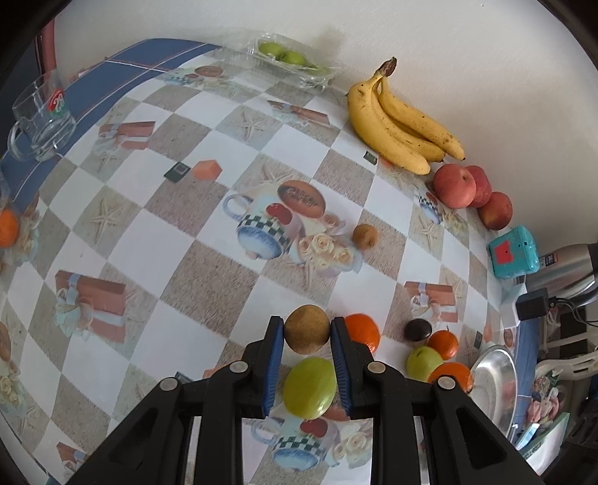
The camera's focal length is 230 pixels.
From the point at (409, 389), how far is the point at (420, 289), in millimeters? Around 210 millimeters.
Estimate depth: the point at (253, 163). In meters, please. I'd say 0.240 meters.
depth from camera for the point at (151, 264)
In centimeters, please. It's about 17.1 centimeters away.
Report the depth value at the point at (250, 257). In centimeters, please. Around 20.1 centimeters.
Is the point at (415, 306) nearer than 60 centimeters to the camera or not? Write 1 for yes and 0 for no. 1
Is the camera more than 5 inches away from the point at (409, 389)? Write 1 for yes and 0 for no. 0
